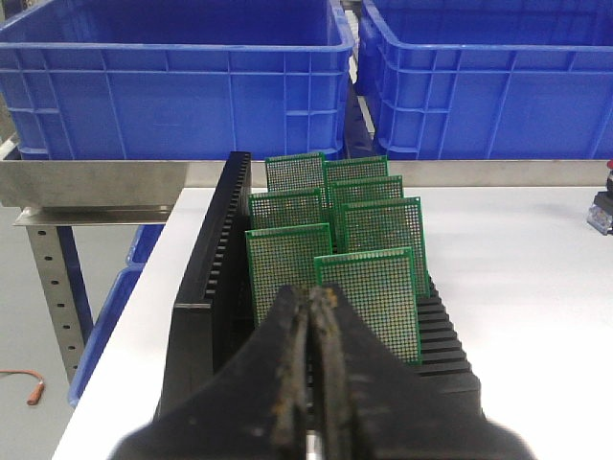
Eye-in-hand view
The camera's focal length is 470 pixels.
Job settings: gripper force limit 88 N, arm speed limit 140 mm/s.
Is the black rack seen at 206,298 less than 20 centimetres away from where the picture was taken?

No.

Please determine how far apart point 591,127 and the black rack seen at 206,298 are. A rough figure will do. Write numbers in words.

Fifty-six centimetres.

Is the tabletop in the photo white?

Yes, it's white.

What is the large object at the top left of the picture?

It is a blue plastic bin.

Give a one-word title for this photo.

Electronics

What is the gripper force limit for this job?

The gripper force limit is 88 N.

